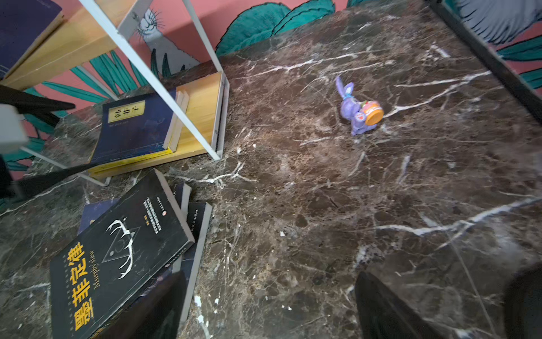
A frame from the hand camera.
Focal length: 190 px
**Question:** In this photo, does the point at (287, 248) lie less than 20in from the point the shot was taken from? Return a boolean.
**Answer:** true

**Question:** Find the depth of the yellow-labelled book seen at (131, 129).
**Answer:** 14.5in

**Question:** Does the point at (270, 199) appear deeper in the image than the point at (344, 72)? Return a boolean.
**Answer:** false

